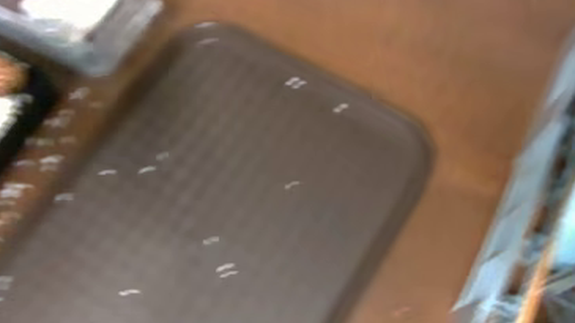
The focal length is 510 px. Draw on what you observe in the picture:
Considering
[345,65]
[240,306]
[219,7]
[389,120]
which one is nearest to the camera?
[240,306]

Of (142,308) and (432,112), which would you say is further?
(432,112)

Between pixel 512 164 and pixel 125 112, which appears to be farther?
pixel 125 112

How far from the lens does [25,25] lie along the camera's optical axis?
0.499 meters

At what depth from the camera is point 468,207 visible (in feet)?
1.501

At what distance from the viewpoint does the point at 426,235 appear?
45.4 cm

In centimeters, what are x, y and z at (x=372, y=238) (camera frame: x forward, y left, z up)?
(45.7, -7.8, -7.0)

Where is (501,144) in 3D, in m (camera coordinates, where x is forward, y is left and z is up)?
(0.475, -0.209, 0.017)

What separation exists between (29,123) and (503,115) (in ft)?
1.542

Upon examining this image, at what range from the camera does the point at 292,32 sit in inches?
21.85

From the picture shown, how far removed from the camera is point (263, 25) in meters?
0.562

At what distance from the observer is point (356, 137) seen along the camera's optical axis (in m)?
0.496

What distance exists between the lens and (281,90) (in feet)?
1.728

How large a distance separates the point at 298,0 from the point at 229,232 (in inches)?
10.43

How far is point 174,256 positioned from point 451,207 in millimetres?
257

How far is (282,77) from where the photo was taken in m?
0.532

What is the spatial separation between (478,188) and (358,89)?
156 millimetres

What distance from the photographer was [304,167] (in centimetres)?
49.2

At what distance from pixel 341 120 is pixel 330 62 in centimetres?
7.0

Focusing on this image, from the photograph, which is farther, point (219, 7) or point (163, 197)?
point (219, 7)

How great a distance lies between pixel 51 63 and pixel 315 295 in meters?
0.366

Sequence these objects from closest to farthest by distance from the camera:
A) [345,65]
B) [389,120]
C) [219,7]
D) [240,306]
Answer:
[240,306], [389,120], [345,65], [219,7]

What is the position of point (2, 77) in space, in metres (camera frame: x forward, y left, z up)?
(0.549, 0.275, 0.081)
